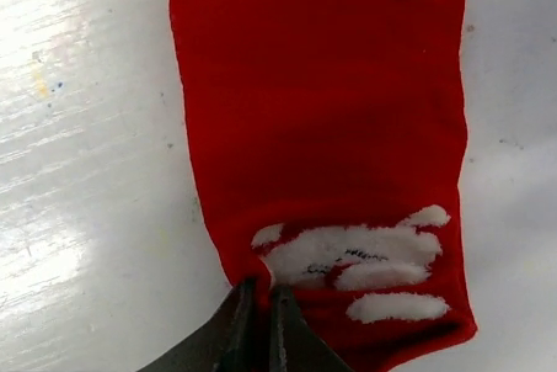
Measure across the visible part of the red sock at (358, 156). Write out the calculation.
True size ≈ 8.1 cm
Opposite edges: (192, 160), (462, 154)
Size in pixels = √((462 - 192)² + (160 - 154)²) = 270 px
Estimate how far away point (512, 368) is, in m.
0.194
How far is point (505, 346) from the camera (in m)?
0.189
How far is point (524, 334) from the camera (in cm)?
18.9
